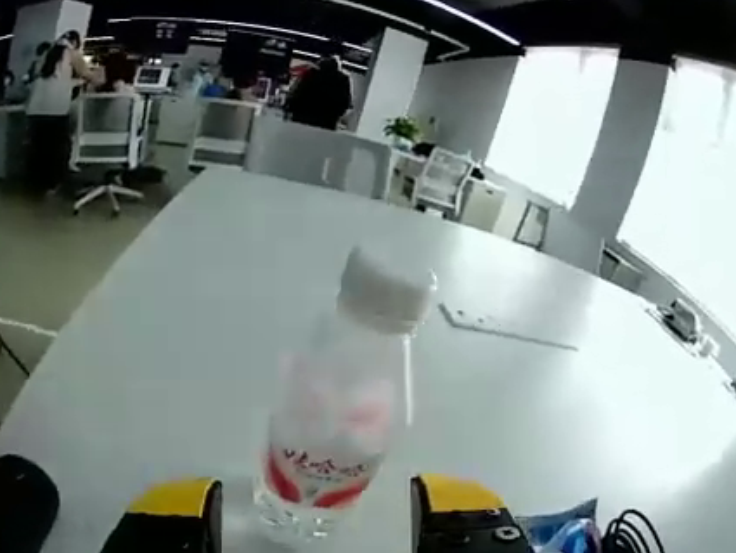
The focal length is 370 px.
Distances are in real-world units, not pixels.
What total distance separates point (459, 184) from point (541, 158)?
1.112 m

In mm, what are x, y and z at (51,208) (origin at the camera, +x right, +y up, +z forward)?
(-2387, 624, 2000)

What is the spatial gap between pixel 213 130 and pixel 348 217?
199.7 cm

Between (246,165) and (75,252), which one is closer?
(246,165)

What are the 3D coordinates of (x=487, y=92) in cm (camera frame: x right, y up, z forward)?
(172.6, 258.1, 448.0)

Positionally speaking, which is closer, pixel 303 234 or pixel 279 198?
pixel 303 234

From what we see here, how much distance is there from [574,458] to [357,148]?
974mm

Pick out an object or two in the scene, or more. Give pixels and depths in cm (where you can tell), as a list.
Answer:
- blue packet [563,527]: 18.3 cm
- white table [205,307]: 35.0 cm
- black mouse [0,524]
- clear water bottle [338,411]

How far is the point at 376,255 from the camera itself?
0.121 metres

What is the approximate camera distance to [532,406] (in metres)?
0.380

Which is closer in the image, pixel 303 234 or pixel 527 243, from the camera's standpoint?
pixel 303 234

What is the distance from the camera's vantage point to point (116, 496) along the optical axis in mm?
151

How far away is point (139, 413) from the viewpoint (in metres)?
0.212

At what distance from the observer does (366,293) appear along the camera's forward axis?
113 mm

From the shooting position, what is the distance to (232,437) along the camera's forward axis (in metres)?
0.227

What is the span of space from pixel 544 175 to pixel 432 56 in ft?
12.083

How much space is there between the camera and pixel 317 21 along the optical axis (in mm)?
4852

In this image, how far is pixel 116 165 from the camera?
6.616ft
